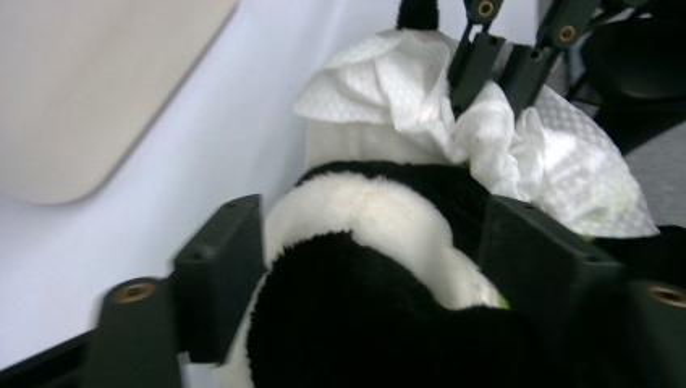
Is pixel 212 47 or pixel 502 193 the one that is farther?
pixel 212 47

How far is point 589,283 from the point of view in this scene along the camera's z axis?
66 mm

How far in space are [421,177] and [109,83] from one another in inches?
9.44

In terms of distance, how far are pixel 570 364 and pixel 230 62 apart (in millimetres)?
294

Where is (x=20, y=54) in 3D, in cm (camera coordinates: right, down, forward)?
(-23.5, -10.2, 25.5)

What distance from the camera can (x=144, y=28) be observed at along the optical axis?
273mm

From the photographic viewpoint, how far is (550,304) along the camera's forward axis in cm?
7.3

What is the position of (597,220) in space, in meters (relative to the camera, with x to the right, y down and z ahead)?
(0.094, 0.010, 0.128)

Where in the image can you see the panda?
[363,219]

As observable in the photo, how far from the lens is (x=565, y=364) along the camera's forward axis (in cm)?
7.0

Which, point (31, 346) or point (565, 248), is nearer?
point (565, 248)

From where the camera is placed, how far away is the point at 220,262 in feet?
0.232

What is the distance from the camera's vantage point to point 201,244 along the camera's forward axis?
0.072 m

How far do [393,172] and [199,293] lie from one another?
101mm

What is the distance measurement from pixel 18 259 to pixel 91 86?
125mm

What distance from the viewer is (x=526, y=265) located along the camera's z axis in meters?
0.081

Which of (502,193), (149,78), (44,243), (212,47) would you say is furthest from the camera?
(212,47)

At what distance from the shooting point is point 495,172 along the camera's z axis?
0.128 meters
